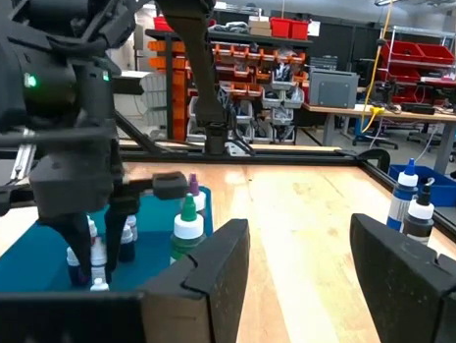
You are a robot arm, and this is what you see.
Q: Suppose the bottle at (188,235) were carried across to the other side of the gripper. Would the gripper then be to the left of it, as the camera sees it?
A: Yes.
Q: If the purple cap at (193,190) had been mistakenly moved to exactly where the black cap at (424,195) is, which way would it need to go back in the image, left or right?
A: Left.
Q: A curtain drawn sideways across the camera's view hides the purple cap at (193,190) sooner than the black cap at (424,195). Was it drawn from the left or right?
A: Left.
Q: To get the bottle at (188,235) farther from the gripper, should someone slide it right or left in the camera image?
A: Left.
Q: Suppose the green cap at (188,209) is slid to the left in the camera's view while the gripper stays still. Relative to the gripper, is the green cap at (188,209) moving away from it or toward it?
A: Away from it.
